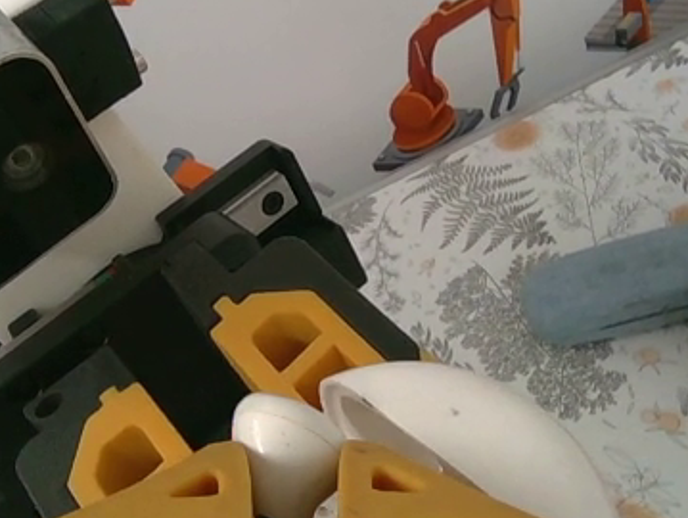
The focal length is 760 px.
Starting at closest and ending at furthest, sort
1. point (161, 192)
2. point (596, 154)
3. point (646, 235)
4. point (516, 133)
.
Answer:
point (161, 192) < point (646, 235) < point (596, 154) < point (516, 133)

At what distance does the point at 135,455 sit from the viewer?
13.2 centimetres

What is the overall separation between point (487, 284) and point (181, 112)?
315 millimetres

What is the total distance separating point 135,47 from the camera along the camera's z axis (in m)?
0.628

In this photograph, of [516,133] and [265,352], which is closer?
[265,352]

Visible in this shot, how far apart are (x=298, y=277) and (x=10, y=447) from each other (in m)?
0.069

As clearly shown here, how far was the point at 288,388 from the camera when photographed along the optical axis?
0.131m

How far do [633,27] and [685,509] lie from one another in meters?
0.523

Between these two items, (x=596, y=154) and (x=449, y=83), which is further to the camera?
(x=449, y=83)

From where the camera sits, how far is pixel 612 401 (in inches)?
19.22

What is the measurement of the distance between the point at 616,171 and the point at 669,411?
0.219 meters

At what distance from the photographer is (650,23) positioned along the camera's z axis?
0.786m

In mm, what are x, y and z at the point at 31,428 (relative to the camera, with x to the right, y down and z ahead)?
(-64, 35, 152)

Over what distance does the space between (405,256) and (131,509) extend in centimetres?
56.3

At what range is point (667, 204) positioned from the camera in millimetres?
580

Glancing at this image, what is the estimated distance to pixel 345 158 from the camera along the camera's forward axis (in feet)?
2.524

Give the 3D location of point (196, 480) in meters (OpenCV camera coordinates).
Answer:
(-0.016, 0.024, 0.083)

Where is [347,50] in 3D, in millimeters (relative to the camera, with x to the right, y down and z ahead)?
(3, -194, 695)

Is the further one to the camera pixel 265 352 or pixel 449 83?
pixel 449 83

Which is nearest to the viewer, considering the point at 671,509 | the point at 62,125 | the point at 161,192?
the point at 62,125

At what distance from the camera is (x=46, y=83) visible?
110 mm

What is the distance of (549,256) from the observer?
0.583 meters

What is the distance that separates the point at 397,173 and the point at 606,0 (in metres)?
0.275
